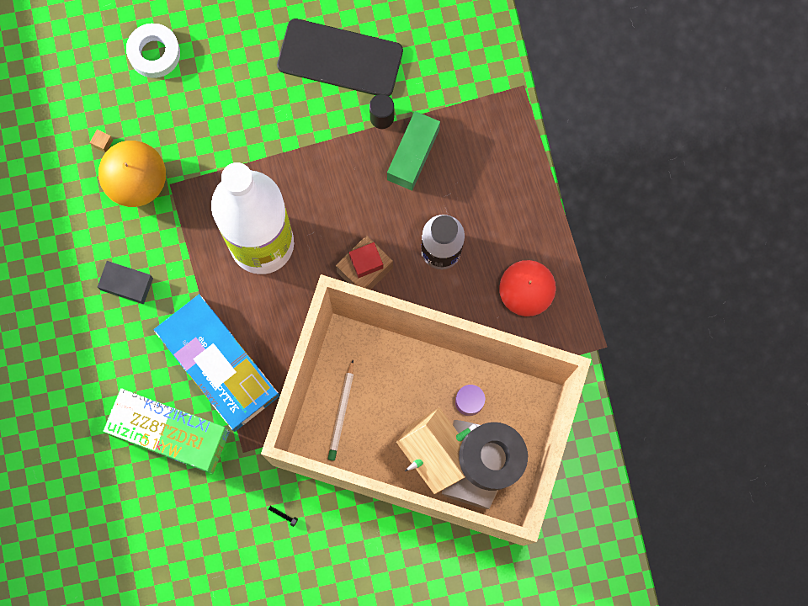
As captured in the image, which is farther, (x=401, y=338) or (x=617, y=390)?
(x=617, y=390)

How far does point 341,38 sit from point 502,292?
1.211ft

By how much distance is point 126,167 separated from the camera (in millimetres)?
1775

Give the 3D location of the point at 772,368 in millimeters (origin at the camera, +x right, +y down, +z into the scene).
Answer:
(636, 113, 2690)

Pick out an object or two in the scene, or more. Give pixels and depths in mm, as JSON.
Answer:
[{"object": "cylinder", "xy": [470, 400], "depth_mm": 1770}]

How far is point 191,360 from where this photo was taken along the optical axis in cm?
178.1

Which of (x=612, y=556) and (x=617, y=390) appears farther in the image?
(x=617, y=390)

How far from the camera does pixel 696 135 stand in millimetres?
2762

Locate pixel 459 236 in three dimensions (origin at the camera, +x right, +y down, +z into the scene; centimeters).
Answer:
(6.2, -7.5, 174.4)

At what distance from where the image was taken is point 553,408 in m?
1.80

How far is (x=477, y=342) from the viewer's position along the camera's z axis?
5.578 ft

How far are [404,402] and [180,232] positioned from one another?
332 millimetres

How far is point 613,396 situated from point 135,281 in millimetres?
1119

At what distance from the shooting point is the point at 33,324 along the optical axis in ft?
5.96

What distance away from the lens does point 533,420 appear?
5.893 feet

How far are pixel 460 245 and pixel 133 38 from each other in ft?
1.55

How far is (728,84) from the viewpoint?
2.78m
